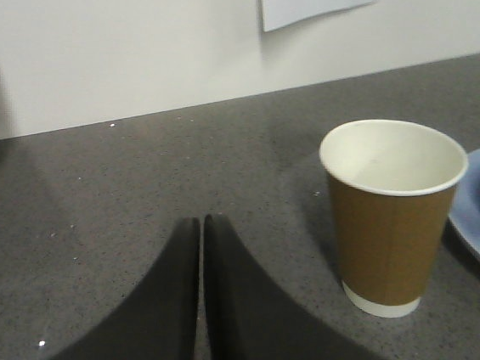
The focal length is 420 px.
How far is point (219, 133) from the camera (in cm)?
58.6
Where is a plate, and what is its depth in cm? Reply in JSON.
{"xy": [465, 207], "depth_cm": 38.2}
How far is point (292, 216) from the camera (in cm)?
42.4
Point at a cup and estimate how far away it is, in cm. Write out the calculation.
Location: (396, 172)
Endpoints: (346, 294), (405, 121)
Apparent span = √((405 - 346)² + (294 - 121)²) = 183 px
Actual span ≈ 14.2 cm
Distance = focal length · actual span / apparent span = 420 · 14.2 / 183 = 32.6 cm
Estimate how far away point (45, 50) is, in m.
0.598
